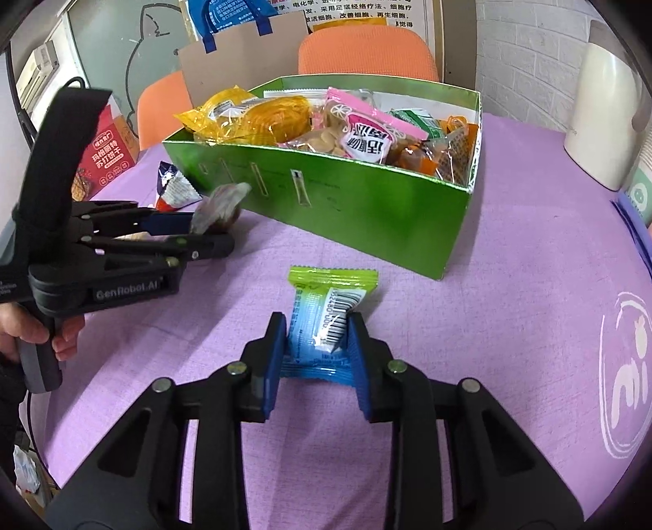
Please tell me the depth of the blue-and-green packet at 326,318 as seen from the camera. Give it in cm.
around 11.2 cm
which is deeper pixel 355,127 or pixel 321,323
pixel 355,127
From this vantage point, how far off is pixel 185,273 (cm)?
around 17.9 cm
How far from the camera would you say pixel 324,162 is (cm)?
around 12.1 cm
